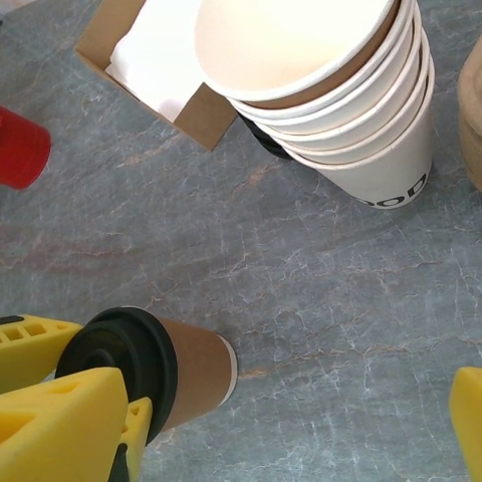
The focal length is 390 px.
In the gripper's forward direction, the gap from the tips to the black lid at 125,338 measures eleven centimetres.
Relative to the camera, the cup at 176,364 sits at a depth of twenty-four centimetres.
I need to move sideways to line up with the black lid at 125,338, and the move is ten centimetres to the left.
